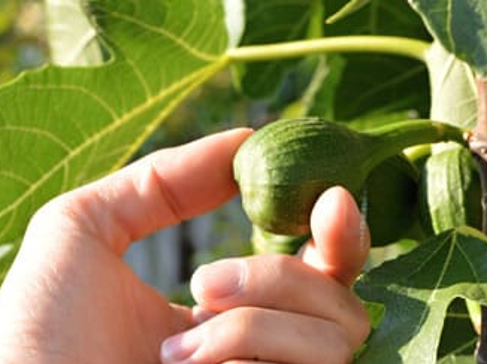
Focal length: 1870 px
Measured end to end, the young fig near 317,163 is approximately 71 mm.
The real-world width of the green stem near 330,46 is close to 6 mm.
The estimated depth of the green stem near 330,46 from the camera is 716 mm.
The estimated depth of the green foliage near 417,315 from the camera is 577 mm.
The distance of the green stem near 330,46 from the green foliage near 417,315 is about 174 mm.
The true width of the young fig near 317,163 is 36 mm.
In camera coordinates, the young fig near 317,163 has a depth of 598 mm.
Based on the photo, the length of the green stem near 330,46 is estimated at 78 mm.
